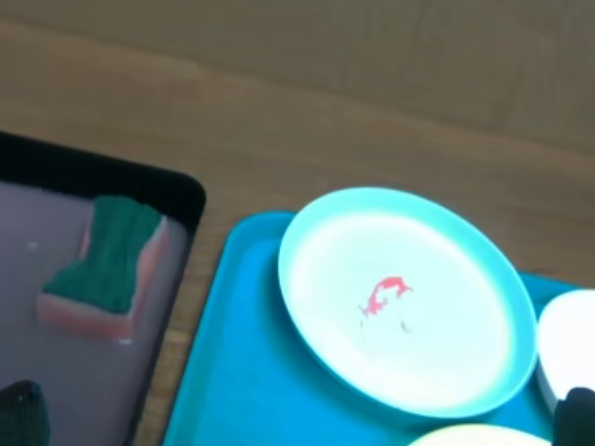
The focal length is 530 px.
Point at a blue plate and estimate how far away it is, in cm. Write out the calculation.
Position in the image: (406, 302)
Edges: (283, 240), (532, 364)
Apparent size = √((532 − 283)² + (364 − 240)²) = 278 px
True size ≈ 18.7 cm
Distance from the camera = focal length × true size ÷ apparent size = 530 × 18.7 ÷ 278 = 35.7 cm
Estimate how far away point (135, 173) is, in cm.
37.3
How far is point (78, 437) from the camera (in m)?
0.257
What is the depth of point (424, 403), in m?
0.320
